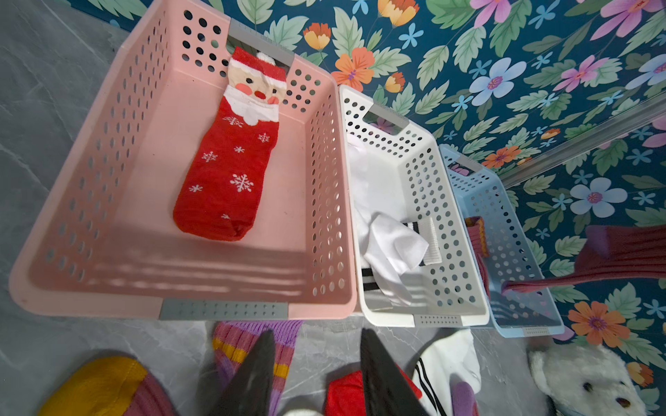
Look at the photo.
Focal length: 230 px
1. The gripper should point straight at the red Santa sock. How far must it move in each in-plane direction?
left by 10.6 cm, up by 1.1 cm
2. How far in front of the tool tip does the red Santa sock sit along the gripper's pointing direction, ignoring sideways offset?
about 20.3 cm
